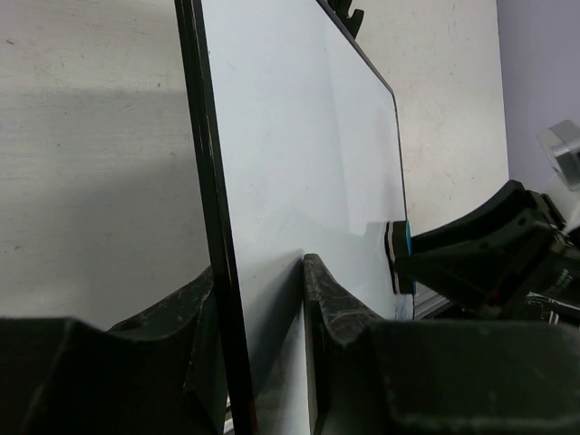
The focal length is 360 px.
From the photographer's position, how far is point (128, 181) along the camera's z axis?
26.6cm

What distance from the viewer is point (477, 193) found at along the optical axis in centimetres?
60.9

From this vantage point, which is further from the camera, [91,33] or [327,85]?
[91,33]

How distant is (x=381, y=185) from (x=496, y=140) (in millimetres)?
472

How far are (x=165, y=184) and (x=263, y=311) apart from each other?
20.0 cm

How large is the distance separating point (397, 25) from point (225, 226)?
48.4 centimetres

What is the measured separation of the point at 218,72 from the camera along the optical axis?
0.104m

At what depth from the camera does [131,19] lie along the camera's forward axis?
268mm

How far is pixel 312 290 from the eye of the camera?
10.4 centimetres

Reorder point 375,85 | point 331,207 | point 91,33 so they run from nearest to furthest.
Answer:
1. point 331,207
2. point 91,33
3. point 375,85

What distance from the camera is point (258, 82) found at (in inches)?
4.99

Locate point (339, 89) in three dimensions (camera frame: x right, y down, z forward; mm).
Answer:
(34, -81, 217)

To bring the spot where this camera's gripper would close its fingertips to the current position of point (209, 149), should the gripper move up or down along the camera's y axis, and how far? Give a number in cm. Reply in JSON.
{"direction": "up", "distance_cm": 3.6}

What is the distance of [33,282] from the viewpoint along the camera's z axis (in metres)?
0.231

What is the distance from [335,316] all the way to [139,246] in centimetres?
22.6

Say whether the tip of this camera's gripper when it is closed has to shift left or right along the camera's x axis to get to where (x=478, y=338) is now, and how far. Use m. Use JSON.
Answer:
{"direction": "right", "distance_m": 0.024}

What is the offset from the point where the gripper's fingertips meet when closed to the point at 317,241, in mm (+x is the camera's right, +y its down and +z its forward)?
(22, -7, 19)

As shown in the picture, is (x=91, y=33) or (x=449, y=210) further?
(x=449, y=210)

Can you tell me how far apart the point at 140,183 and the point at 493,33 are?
0.699m

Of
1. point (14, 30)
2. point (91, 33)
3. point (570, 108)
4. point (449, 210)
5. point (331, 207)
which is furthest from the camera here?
point (570, 108)

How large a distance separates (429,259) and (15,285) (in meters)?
0.307

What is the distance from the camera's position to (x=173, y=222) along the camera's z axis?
0.288 metres

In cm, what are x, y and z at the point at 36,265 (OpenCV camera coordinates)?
(-16.2, 3.0, 23.2)

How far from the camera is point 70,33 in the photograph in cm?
24.3

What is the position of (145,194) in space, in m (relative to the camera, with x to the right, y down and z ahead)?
(-0.106, -0.021, 0.274)

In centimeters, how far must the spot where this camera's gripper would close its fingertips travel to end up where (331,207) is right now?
5.5

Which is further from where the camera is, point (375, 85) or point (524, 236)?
point (375, 85)
